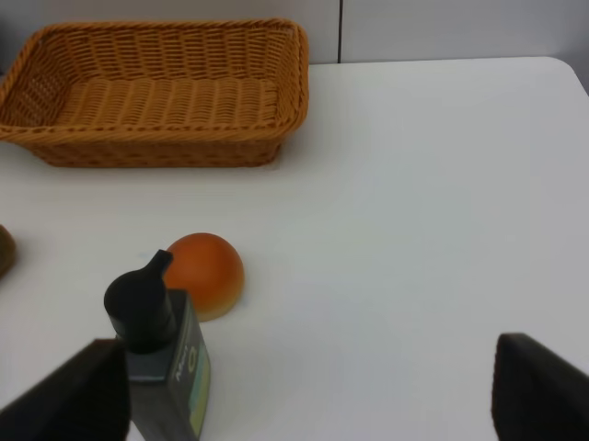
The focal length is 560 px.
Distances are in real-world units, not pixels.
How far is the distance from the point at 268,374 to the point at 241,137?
202 millimetres

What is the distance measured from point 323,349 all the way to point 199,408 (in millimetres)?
102

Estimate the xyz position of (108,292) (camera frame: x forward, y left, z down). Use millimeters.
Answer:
(276, 92, 35)

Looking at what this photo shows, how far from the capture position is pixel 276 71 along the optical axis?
2.109 ft

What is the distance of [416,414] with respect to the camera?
1.257ft

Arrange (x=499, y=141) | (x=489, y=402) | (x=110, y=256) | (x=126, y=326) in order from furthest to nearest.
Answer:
(x=499, y=141) > (x=110, y=256) > (x=489, y=402) > (x=126, y=326)

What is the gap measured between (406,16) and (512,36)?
0.130m

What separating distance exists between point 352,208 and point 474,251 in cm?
11.2

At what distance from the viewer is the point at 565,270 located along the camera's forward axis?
0.464 m

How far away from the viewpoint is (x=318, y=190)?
52.7 cm

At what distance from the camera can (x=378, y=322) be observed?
432mm

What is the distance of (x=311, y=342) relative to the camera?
1.380 ft

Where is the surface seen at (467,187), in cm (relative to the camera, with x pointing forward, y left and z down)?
(52.7, -16.0, -3.1)

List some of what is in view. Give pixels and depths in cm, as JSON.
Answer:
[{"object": "upright pump bottle", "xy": [166, 367], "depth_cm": 29.1}, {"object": "peach", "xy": [204, 273], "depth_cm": 40.7}]

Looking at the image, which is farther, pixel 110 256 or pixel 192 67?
pixel 192 67

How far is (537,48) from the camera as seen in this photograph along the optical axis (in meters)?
0.676

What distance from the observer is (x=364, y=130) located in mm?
587
